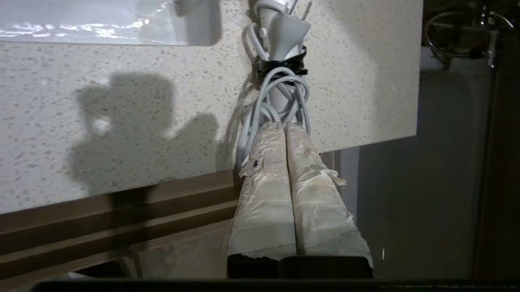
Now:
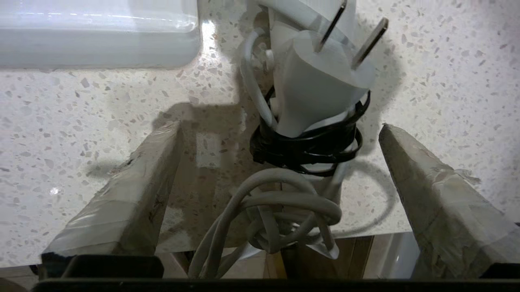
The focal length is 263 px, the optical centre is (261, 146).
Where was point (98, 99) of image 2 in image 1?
[169, 61]
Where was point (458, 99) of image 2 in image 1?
[342, 64]
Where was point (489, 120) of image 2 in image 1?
[358, 75]
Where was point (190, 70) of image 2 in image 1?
[217, 46]
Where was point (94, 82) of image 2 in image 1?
[167, 51]
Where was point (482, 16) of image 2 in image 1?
[339, 25]
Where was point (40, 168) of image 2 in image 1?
[128, 107]
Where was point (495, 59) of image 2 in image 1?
[351, 44]
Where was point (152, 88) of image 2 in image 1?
[198, 56]
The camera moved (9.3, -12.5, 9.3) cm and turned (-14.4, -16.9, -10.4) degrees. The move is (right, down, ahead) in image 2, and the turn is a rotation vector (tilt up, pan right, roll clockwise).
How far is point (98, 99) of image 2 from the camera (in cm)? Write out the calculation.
Match in image 1: (169, 61)
Lens distortion: small
Corrected for the turn = (169, 61) rotated by (14.4, 16.9, 10.4) degrees = (268, -23)
Shift in x = 268 - 98 = 170 px
Pixels from centre = 268 - 261 = 7 px
Depth = (focal length × move right - pixels from centre × move ahead) / shift = (263 × 9.3 - 7 × 9.3) / 170 = (2445.9 - 65.1) / 170 = 2380.8 / 170 = 14.0 cm
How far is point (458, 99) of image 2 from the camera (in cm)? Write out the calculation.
Match in image 1: (342, 64)
Lens distortion: small
Corrected for the turn = (342, 64) rotated by (14.4, 16.9, 10.4) degrees = (483, -9)
Shift in y = -9 - 99 = -108 px
Pixels from centre = -9 - 146 = -155 px
Depth = (focal length × move down - pixels from centre × move ahead) / shift = (263 × (-12.5) - (-155) × 9.3) / (-108) = (-3287.5 - (-1441.5)) / (-108) = -1846 / (-108) = 17.1 cm
